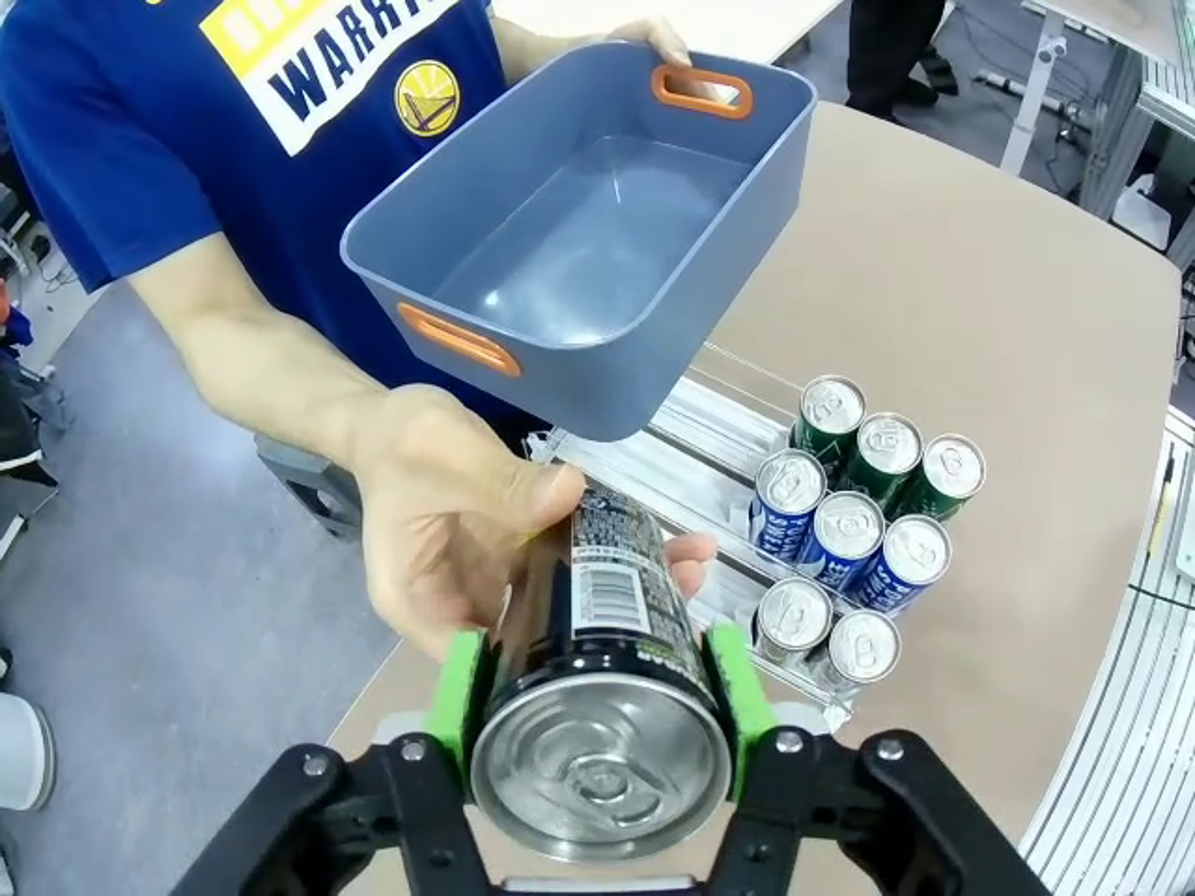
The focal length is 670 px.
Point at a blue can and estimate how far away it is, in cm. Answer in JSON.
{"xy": [790, 480], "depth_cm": 48.0}
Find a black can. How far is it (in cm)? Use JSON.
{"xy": [600, 764], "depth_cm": 11.2}
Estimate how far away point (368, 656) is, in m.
1.535
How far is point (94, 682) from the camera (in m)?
1.569
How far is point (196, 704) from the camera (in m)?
1.513
